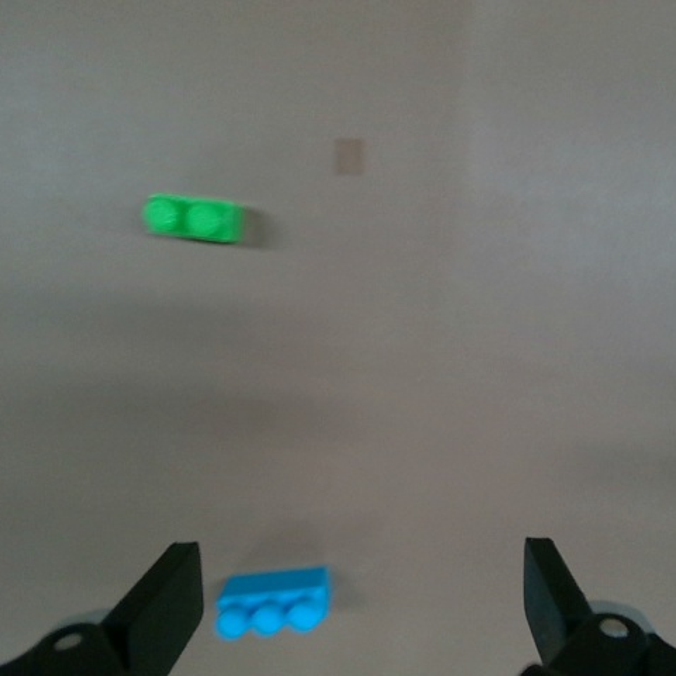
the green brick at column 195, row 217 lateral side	left
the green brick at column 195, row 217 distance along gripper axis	266 mm
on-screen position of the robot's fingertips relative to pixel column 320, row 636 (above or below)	above
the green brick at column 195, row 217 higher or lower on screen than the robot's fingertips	higher
